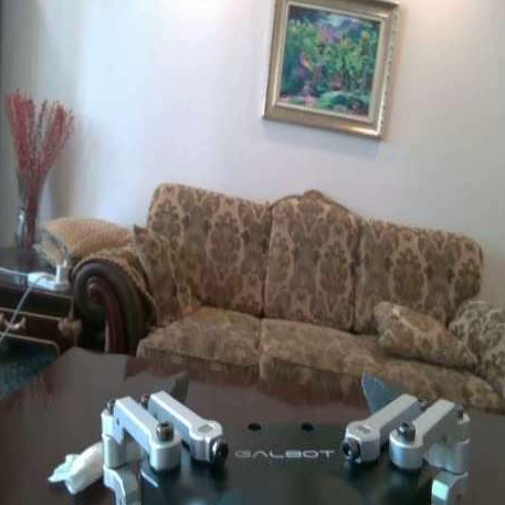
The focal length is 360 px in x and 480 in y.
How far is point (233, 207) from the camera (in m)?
2.125
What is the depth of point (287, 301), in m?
2.062
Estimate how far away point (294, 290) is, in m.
2.069
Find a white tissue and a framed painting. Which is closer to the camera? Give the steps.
White tissue: at (80, 469), depth: about 60.6 cm
Framed painting: at (333, 38), depth: about 227.7 cm
Depths: 60.6 < 227.7
Closer to the camera: white tissue
